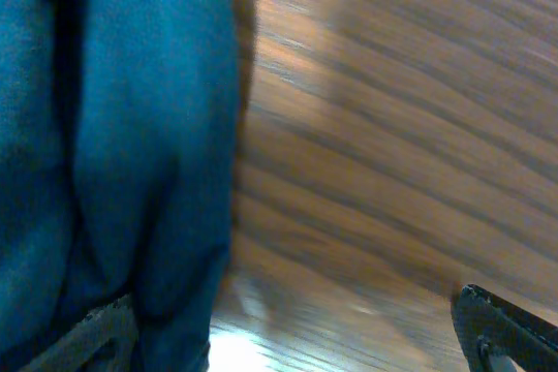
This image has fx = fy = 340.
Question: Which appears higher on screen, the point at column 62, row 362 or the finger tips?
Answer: the finger tips

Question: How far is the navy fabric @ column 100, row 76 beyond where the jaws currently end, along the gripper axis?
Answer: 2.1 cm

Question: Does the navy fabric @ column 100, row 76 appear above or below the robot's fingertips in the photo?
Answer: above

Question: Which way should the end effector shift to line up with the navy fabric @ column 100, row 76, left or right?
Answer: left

